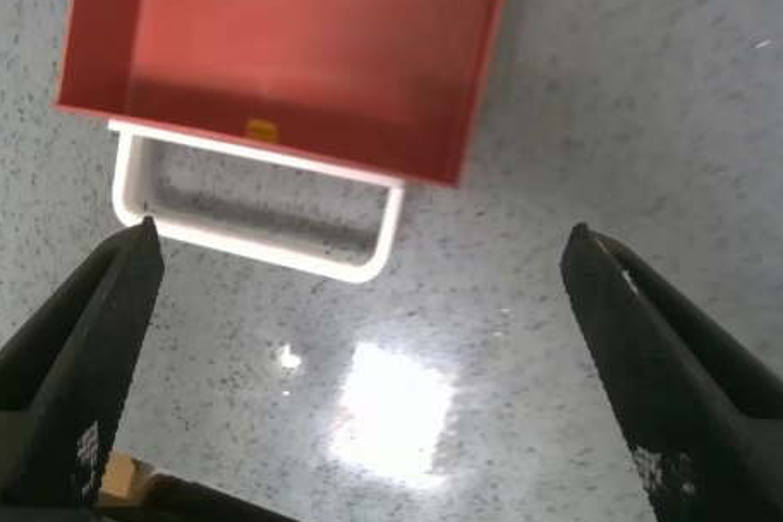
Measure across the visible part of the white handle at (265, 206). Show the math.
Actual size ≈ 14.9 cm
Edges: (115, 173), (393, 235)
Size in the image = √((393 − 115)² + (235 − 173)²) = 285 px
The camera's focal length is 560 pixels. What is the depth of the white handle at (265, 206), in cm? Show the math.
Depth = focal length × actual size ÷ size in the image = 560 × 14.9 ÷ 285 = 29.3 cm
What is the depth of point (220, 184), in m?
0.323
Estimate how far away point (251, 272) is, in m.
0.325
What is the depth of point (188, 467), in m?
0.348
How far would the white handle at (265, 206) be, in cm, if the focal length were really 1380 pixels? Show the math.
Depth = focal length × actual size ÷ size in the image = 1380 × 14.9 ÷ 285 = 72.1 cm
